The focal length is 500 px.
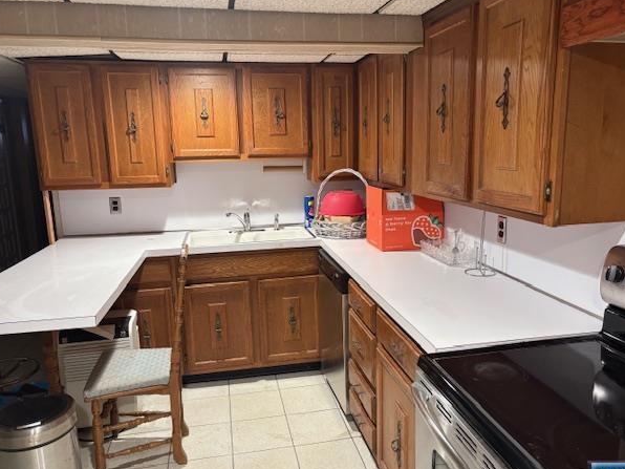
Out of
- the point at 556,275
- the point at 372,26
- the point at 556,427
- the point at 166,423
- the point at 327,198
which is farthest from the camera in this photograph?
the point at 327,198

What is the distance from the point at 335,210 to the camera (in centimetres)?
316

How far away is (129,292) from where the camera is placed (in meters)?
2.91

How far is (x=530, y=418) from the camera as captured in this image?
3.65 feet

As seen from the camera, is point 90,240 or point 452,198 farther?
point 90,240

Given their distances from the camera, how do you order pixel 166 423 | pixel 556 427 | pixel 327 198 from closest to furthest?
pixel 556 427 → pixel 166 423 → pixel 327 198

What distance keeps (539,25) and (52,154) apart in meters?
2.68

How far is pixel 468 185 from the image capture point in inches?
76.8

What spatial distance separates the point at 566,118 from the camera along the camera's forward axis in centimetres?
144

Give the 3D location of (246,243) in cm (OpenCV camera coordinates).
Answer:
(-39, 6, 298)

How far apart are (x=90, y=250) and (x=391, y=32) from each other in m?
2.07

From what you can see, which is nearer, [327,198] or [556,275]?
[556,275]

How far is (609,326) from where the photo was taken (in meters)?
1.44

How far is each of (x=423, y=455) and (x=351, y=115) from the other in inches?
90.0

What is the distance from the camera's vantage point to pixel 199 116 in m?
3.09

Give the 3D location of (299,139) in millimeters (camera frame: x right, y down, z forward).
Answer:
(-84, -617, 3245)

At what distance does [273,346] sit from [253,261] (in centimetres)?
57

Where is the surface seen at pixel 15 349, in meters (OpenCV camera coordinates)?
(-2.20, 0.85, 3.71)

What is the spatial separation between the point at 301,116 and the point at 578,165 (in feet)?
6.65

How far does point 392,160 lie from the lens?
267 cm

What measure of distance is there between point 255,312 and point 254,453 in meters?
0.90

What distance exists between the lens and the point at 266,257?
304cm
